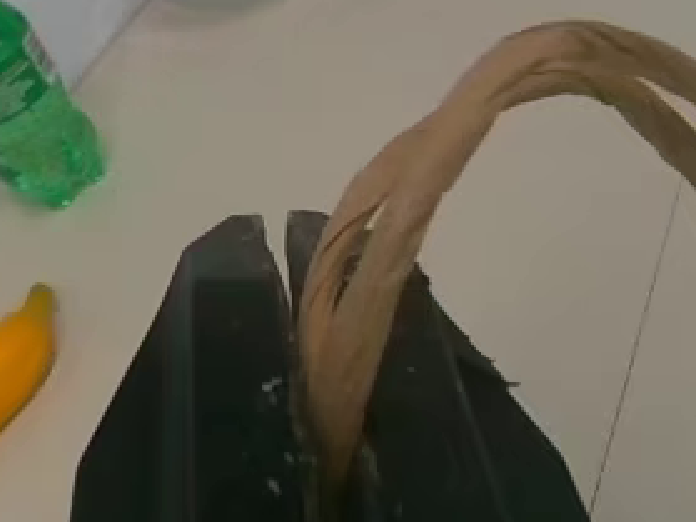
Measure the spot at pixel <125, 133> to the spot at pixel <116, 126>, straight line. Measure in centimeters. 1.5 centimeters.
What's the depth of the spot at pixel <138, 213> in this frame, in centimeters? 53.7 centimeters.
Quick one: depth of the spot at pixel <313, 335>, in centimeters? 6.9 centimeters.
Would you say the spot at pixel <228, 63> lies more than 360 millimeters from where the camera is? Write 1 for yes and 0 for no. 1
